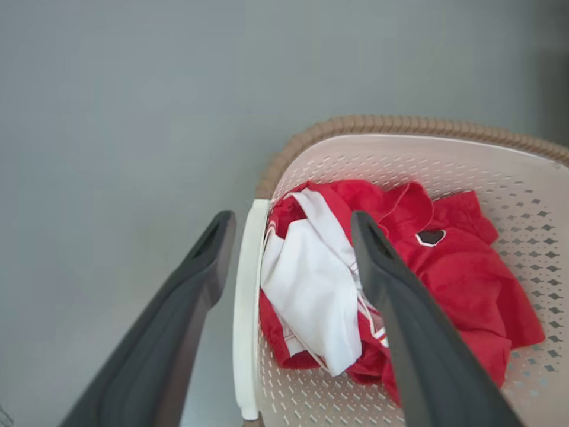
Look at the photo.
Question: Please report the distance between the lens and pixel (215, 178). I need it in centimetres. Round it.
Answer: 29 centimetres

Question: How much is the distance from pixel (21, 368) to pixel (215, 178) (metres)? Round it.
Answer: 0.24 metres

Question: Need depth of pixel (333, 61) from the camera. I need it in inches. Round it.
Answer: 13 inches

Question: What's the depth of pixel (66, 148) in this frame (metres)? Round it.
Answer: 0.26 metres

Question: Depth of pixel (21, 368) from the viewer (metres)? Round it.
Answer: 0.24 metres

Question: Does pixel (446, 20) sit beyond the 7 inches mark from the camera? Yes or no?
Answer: Yes

